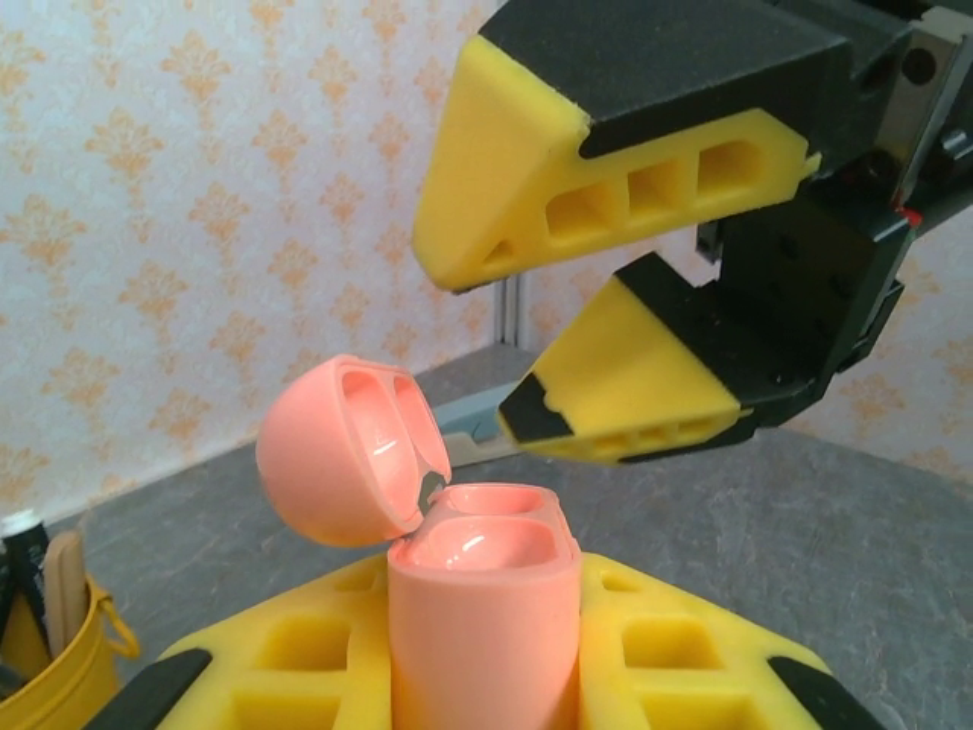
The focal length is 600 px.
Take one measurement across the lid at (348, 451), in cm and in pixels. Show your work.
True size ≈ 2.0 cm
Edge pixels: (314, 369), (386, 541)
Apparent size = √((386 − 314)² + (541 − 369)²) = 186 px
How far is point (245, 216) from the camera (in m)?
0.584
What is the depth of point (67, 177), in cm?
46.7
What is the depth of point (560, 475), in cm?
55.1
